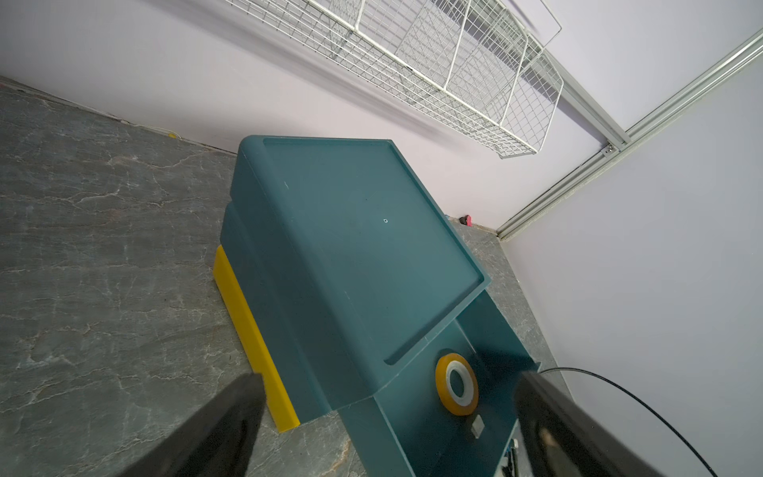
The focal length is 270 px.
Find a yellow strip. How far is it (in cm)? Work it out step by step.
Pixel: (279, 403)
Edges: (216, 253), (289, 428)
Span in pixels = √((289 - 216)² + (428 - 253)²) = 190 px
Physical span ≈ 19.8 cm
Distance = focal length · physical span / span in pixels = 270 · 19.8 / 190 = 28.1 cm
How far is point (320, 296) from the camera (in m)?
0.19
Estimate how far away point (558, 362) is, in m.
0.72
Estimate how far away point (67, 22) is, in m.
0.32
